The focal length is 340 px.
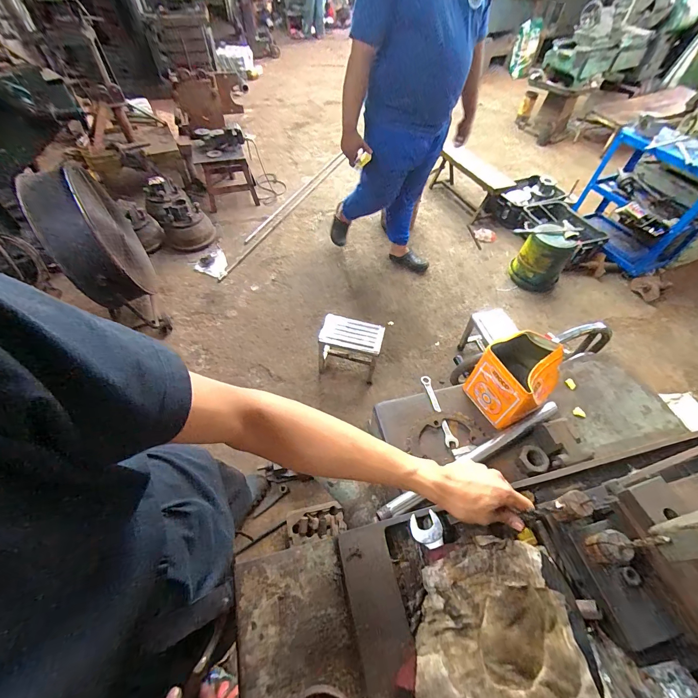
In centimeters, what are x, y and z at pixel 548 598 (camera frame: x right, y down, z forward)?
(24.0, 30.1, 40.3)

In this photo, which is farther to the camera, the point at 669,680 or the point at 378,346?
the point at 378,346

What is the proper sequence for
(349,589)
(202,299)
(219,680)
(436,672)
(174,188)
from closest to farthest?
1. (436,672)
2. (349,589)
3. (219,680)
4. (202,299)
5. (174,188)

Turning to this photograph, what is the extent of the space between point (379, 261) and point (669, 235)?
5.786ft

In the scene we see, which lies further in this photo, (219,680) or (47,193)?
(47,193)

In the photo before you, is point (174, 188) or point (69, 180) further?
point (174, 188)

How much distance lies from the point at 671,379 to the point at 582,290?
0.701 meters

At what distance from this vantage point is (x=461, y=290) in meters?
2.239

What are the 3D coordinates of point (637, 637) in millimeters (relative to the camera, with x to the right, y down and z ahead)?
(330, 330, 383)

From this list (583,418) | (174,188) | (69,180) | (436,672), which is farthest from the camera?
(174,188)

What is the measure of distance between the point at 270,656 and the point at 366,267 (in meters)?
2.047

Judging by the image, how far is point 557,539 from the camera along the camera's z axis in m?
0.464

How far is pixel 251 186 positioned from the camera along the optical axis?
225.7cm

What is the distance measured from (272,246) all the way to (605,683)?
2269 millimetres

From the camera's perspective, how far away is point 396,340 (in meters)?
1.828

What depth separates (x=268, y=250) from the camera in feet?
7.247

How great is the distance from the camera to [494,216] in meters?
2.512

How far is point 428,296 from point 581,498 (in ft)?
5.583

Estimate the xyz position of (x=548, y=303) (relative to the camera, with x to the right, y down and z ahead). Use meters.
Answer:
(1.277, -0.290, 2.142)

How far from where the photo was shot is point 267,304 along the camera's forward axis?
1914 mm

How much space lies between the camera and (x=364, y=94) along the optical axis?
1.589 meters

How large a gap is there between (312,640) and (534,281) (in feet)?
7.426

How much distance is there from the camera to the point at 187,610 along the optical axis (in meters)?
0.417
